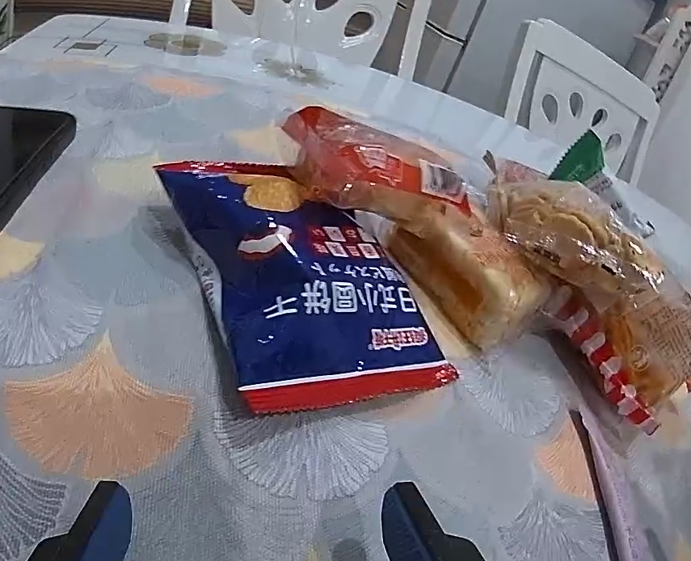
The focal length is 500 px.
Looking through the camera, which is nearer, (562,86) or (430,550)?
(430,550)

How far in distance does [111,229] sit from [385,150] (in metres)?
0.112

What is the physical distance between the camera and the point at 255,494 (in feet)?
0.416

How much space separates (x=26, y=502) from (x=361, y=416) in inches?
4.26

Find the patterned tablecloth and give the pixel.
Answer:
(96,469)

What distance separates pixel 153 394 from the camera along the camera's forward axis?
0.452 ft

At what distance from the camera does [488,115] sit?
61.9cm

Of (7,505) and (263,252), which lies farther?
(263,252)

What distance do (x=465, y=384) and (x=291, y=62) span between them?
417 mm

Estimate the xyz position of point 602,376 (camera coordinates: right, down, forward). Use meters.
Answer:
(0.128, 0.041, 0.219)

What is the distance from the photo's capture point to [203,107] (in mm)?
300

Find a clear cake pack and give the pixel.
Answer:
[467,275]

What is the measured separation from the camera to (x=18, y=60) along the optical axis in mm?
307

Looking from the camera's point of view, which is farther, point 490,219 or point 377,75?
point 377,75

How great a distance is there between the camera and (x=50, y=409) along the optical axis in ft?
0.395

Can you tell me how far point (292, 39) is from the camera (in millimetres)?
662

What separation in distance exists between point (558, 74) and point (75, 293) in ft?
2.701

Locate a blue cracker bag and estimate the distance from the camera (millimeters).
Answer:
(313, 298), 156 millimeters

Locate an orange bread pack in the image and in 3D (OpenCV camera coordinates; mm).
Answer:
[377,167], at (12, -40, 175)

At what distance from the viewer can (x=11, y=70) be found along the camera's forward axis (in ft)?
0.913

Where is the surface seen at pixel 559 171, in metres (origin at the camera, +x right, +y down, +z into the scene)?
(0.126, -0.066, 0.269)

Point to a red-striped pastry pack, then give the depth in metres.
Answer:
(614, 305), 0.217 metres
